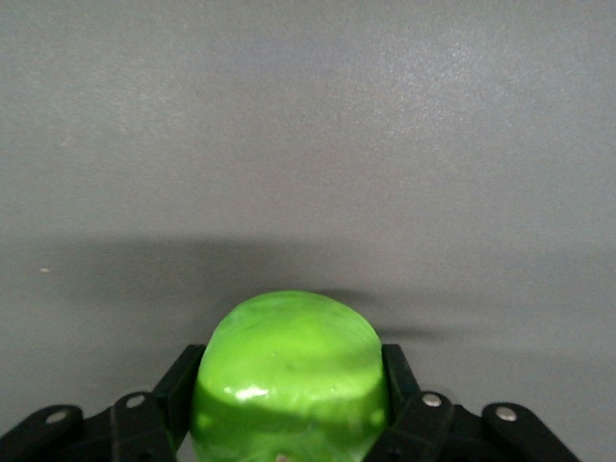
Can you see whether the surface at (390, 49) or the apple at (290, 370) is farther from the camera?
the surface at (390, 49)

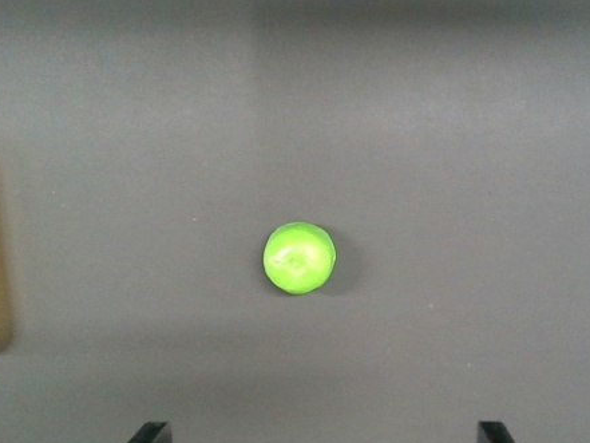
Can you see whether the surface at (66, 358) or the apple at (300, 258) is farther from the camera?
the surface at (66, 358)

